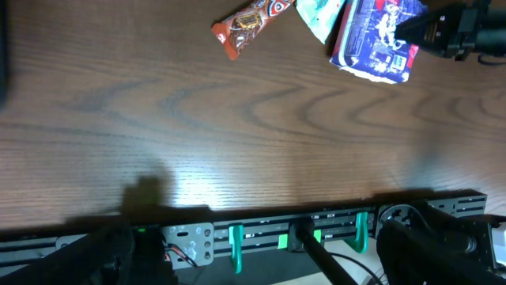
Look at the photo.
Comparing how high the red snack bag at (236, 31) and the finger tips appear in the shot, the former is higher.
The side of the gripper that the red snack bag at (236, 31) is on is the left.
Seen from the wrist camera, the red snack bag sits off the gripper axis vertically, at 0.055 m up.
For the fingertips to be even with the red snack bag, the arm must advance 0.310 m.
